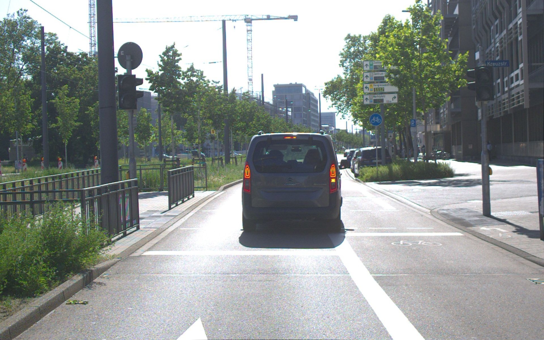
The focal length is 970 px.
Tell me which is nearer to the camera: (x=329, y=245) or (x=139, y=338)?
(x=139, y=338)

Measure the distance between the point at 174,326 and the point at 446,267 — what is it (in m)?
5.15

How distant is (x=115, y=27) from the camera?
17689mm

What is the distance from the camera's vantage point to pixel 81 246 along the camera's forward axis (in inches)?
432

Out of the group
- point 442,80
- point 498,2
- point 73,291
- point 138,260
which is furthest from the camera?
point 498,2

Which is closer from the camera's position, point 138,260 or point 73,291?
point 73,291

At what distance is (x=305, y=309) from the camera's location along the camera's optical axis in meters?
9.40

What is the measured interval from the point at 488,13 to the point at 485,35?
512cm

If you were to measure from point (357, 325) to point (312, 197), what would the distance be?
8.03 m

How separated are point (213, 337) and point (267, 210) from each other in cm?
870

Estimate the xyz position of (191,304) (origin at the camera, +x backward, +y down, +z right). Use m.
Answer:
(-9.77, 1.38, -0.79)

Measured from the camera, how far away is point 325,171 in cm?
1681

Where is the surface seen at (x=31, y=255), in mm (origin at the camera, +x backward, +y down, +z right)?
(-10186, 927, -2500)

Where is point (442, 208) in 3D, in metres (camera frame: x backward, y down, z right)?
(-23.56, 1.02, 4.17)

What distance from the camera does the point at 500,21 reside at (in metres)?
67.6

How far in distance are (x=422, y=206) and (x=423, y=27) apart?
22319 mm

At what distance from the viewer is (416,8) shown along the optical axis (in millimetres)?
45961

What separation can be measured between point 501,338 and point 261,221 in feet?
31.5

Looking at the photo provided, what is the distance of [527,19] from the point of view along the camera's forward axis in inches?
2175

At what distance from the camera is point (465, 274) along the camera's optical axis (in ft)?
38.9

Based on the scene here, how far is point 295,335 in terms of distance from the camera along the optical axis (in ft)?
26.5

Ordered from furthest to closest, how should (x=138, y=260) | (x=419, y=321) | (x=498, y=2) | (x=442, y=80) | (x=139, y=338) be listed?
(x=498, y=2), (x=442, y=80), (x=138, y=260), (x=419, y=321), (x=139, y=338)

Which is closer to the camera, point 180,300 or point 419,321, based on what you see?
point 419,321
